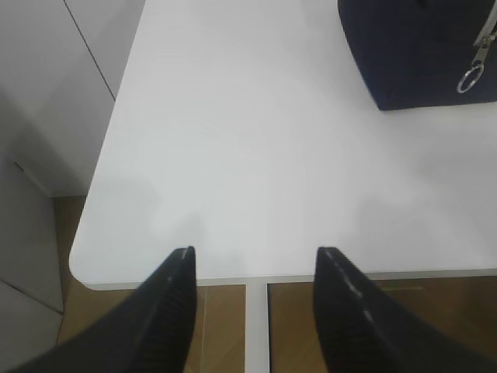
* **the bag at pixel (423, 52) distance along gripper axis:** 9.5 inches
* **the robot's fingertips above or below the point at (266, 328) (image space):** above
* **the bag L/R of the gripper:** right
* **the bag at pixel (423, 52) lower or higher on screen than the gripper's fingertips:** higher
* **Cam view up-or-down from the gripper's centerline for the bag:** up
